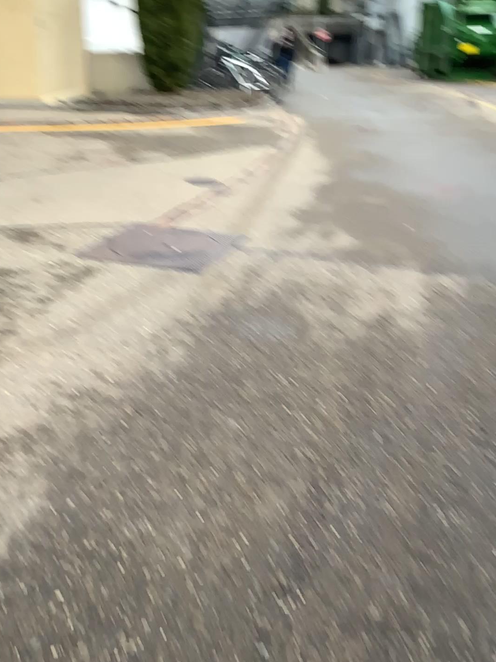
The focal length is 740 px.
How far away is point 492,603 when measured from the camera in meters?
1.88

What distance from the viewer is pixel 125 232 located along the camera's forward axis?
16.1ft

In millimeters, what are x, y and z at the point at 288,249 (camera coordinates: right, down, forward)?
(256, -516, 4660)

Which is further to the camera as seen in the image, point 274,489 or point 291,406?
point 291,406

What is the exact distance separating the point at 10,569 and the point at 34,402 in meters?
0.91

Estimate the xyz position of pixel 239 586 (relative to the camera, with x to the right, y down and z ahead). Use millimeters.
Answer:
(-21, 647, 1906)

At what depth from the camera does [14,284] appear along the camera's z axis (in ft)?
12.8

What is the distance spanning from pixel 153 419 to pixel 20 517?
64 cm

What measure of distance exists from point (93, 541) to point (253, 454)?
2.04ft

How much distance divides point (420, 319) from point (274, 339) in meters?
0.79

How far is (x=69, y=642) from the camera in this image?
1.74m

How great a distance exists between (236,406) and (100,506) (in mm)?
728

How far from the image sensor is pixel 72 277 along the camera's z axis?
13.3ft

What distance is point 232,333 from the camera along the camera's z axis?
11.1 ft

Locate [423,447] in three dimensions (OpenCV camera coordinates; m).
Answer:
(0.60, 0.40, 2.54)

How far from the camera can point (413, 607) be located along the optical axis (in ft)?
6.14

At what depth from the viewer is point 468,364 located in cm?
316

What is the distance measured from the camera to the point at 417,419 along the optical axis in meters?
2.71

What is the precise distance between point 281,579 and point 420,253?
303cm
